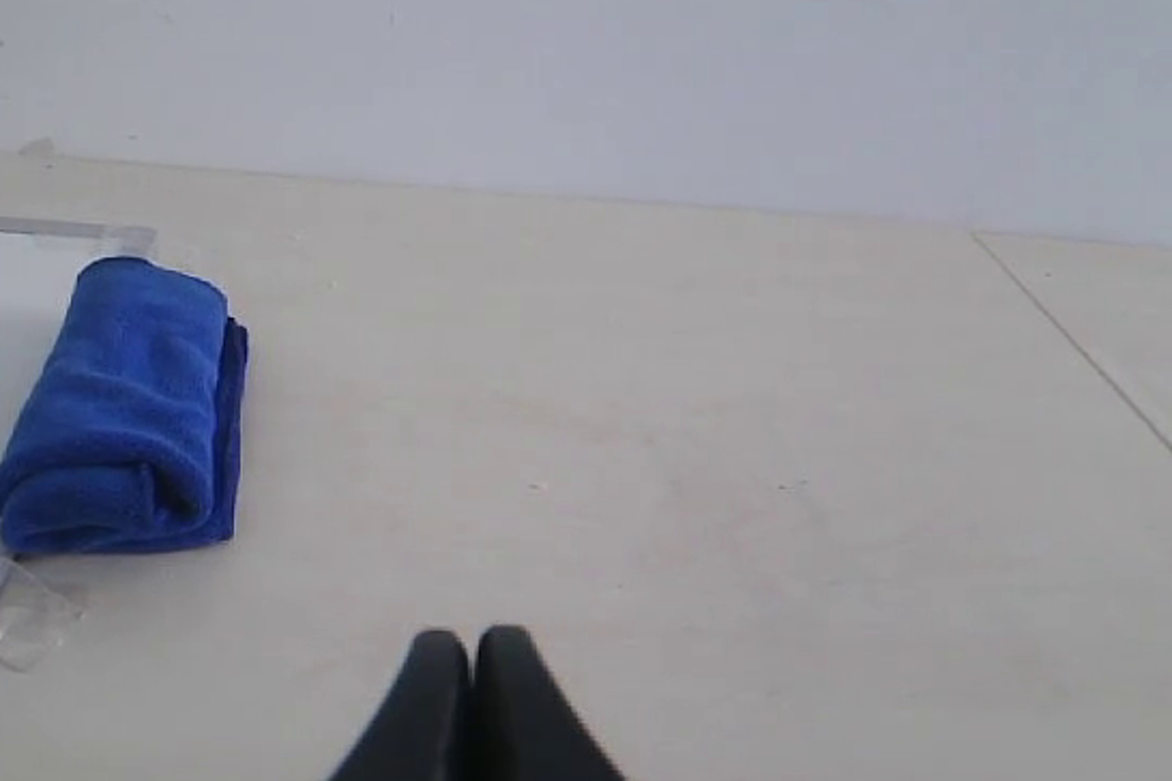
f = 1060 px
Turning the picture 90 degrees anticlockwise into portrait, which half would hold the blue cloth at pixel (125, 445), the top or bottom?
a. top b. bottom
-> b
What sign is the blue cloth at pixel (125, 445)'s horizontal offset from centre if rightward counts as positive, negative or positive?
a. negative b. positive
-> a
